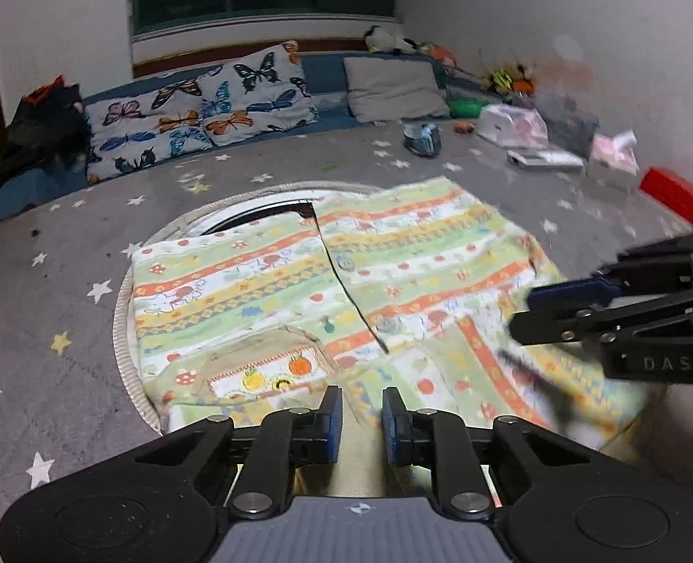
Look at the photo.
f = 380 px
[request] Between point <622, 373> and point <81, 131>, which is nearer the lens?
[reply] Point <622, 373>.
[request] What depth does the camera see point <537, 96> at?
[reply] 155 cm.
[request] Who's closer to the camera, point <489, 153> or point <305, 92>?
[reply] Point <489, 153>.
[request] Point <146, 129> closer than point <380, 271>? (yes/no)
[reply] No.
